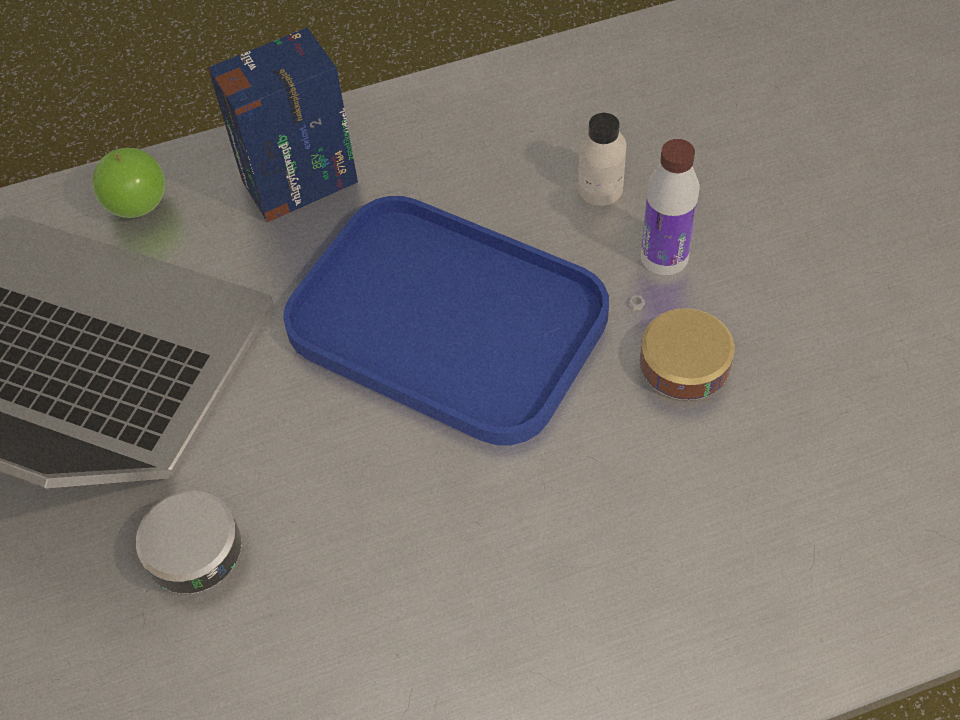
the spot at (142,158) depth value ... 4.1 feet
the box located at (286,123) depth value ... 3.9 feet
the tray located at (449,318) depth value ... 4.0 feet
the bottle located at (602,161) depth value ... 4.0 feet
